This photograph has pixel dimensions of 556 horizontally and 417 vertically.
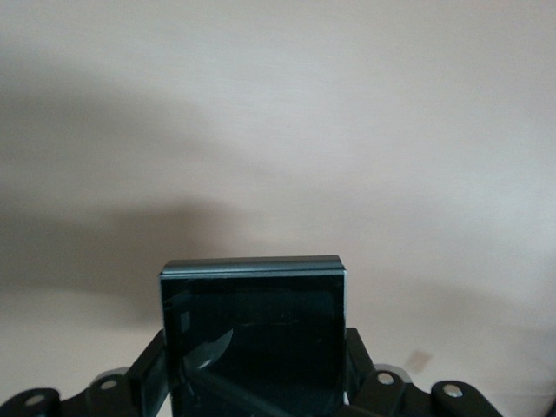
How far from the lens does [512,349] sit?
0.397 meters

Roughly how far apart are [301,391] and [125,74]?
0.593 ft

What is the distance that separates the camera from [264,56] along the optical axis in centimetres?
20.5

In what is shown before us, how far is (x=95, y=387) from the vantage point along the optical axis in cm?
10.7

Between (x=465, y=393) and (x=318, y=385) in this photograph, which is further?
(x=318, y=385)

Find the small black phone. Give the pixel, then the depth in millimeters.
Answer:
(252, 338), 131 millimeters

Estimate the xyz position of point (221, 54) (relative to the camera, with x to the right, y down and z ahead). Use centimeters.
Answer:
(-3.4, -9.2, 19.6)

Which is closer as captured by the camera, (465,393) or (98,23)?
(465,393)

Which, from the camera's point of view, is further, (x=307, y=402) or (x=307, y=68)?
(x=307, y=68)

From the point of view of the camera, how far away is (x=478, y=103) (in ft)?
0.887

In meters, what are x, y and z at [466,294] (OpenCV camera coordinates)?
(0.187, 0.083, 0.338)

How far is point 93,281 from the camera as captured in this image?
0.211m

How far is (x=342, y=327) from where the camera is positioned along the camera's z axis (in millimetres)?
131

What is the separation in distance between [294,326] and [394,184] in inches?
6.87

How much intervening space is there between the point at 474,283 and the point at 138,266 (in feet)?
1.032

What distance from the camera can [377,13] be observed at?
0.721 feet

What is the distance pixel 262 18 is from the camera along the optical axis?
0.648ft

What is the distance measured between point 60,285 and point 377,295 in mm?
242
